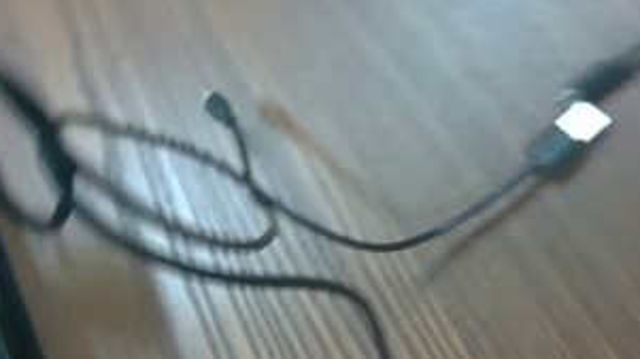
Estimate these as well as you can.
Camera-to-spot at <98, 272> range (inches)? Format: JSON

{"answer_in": 15.4}

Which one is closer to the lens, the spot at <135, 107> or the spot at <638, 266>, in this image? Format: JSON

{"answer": "spot at <638, 266>"}

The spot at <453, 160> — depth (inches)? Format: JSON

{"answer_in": 11.8}

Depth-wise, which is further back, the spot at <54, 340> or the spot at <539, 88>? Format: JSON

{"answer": "spot at <54, 340>"}

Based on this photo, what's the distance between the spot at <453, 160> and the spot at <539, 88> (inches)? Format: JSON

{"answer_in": 1.8}

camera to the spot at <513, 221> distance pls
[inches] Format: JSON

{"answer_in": 11.2}

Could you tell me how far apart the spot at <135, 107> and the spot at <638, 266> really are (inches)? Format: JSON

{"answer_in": 10.8}

